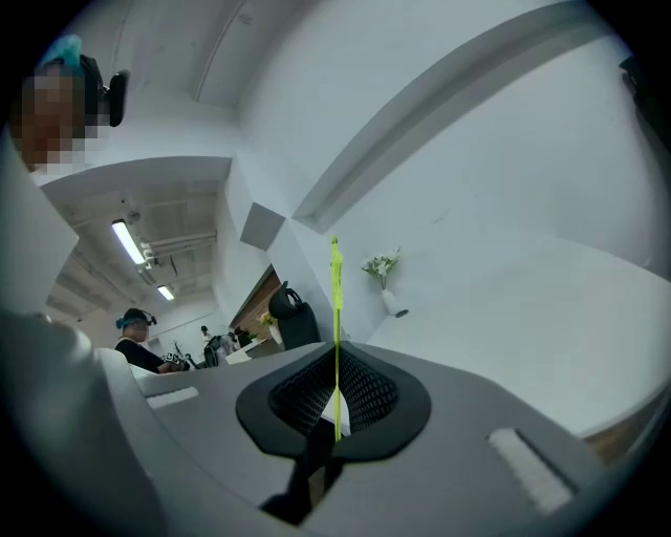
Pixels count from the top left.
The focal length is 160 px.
<question>Which is closer to where the photo was taken from, pixel (221, 350) or pixel (456, 177)?</question>
<answer>Pixel (456, 177)</answer>
<question>Which is closer to where the photo was taken from, pixel (326, 326) or pixel (277, 264)?</question>
<answer>Pixel (326, 326)</answer>
<question>Which is closer to where the photo was taken from, pixel (265, 283) or pixel (214, 347)?</question>
<answer>Pixel (265, 283)</answer>
<question>Depth to pixel (309, 282), please. Round it.</question>
<answer>Roughly 86 centimeters</answer>
<question>Give an estimate of the distance between pixel (277, 264) and pixel (326, 326). Round it.</question>
<answer>Roughly 54 centimeters</answer>
